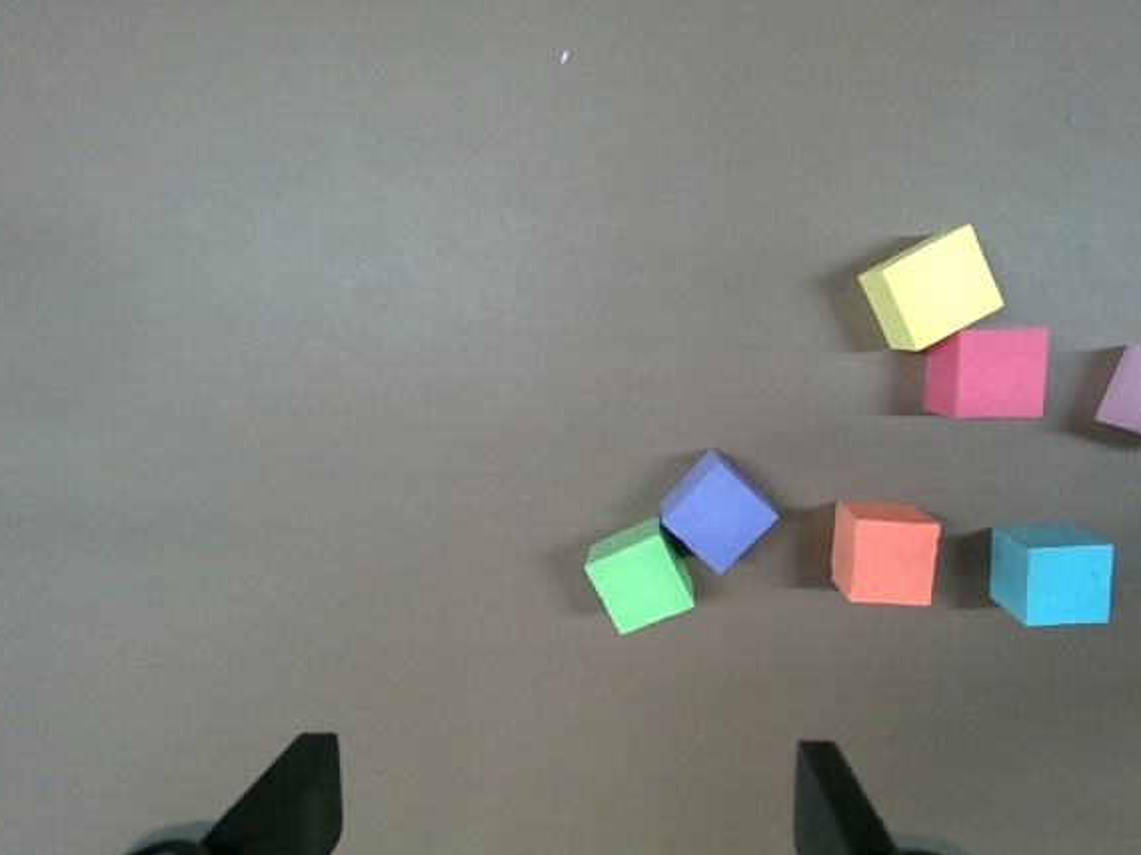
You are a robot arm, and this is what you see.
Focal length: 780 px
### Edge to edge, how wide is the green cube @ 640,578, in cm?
6.4

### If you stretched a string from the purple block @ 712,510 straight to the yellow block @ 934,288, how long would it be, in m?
0.210

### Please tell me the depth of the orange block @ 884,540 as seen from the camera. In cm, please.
54.9

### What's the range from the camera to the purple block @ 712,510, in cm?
54.7

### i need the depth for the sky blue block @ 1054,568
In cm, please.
54.7

